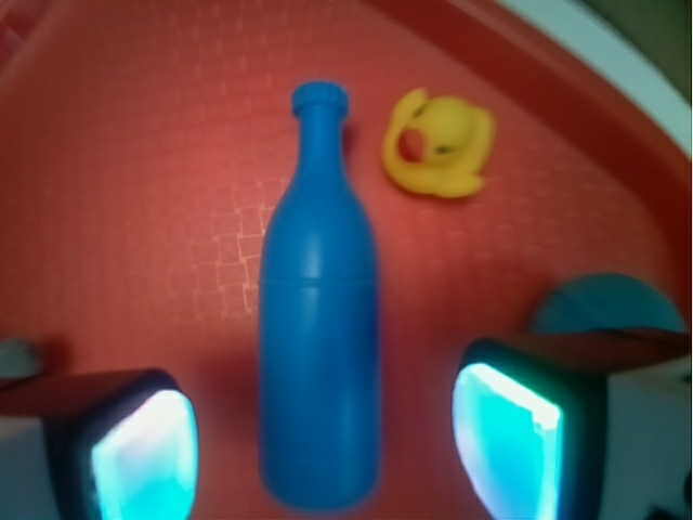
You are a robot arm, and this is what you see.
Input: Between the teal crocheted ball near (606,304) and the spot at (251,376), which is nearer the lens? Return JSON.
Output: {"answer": "teal crocheted ball near (606,304)"}
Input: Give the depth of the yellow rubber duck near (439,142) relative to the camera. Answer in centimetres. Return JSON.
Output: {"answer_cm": 9.1}
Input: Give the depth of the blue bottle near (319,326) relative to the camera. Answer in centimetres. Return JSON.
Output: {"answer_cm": 8.7}
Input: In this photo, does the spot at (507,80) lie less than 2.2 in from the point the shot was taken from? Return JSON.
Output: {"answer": false}
